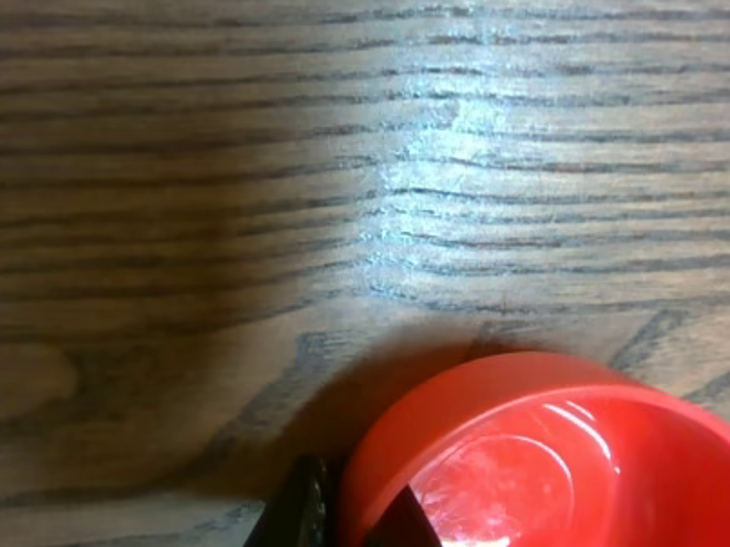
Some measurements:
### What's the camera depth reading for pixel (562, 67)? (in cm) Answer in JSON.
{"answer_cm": 9.3}

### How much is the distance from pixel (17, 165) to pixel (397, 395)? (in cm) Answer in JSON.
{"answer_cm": 6.9}

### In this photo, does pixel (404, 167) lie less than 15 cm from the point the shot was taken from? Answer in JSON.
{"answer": true}

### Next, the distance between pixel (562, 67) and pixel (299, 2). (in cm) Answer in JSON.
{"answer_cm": 4.2}

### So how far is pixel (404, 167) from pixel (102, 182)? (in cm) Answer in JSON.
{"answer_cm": 4.6}

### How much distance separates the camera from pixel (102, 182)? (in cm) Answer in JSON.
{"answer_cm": 8.7}

